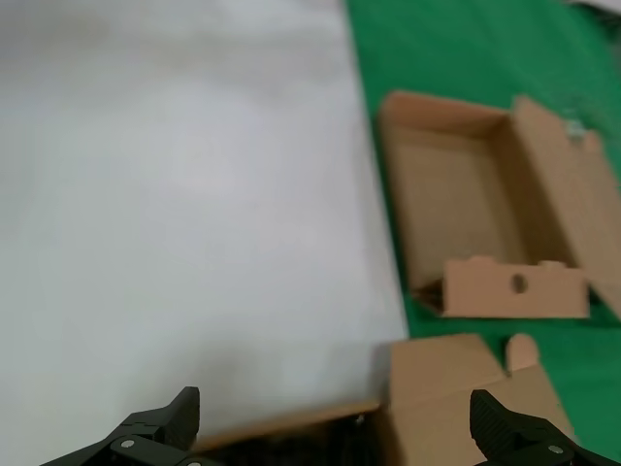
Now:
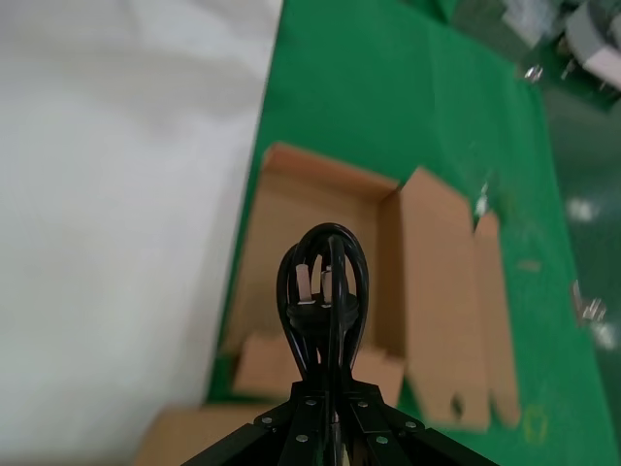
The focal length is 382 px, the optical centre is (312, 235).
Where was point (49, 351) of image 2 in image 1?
[264, 312]
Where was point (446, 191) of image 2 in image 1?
[548, 113]
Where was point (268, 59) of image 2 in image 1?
[345, 23]
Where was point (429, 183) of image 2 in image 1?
[533, 106]
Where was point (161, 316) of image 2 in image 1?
[344, 266]
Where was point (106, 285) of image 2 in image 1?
[288, 245]
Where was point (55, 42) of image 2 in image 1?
[167, 37]
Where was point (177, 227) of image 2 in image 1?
[327, 184]
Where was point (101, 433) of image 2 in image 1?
[333, 380]
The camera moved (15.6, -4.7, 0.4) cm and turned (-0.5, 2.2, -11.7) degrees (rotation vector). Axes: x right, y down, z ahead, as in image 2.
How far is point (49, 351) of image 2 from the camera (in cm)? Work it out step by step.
Same point in image 1: (264, 312)
Lens distortion: small
Corrected for the turn = (264, 312) rotated by (0.5, -2.2, 11.7) degrees = (235, 296)
Parallax in x = 235 - 49 = 186 px
Pixels from centre = 235 - 312 = -77 px
Depth = (focal length · move right - pixels from centre · move ahead) / parallax = (382 · 15.6 - (-77) · 0.4) / 186 = (5959.2 - (-30.8)) / 186 = 5990 / 186 = 32.2 cm
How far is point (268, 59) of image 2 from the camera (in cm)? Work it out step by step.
Same point in image 1: (345, 23)
Lens distortion: small
Corrected for the turn = (345, 23) rotated by (0.5, -2.2, 11.7) degrees = (373, 29)
Parallax in x = 373 - 268 = 105 px
Pixels from centre = 373 - 312 = 61 px
Depth = (focal length · move right - pixels from centre · move ahead) / parallax = (382 · 15.6 - 61 · 0.4) / 105 = (5959.2 - 24.4) / 105 = 5934.8 / 105 = 56.5 cm
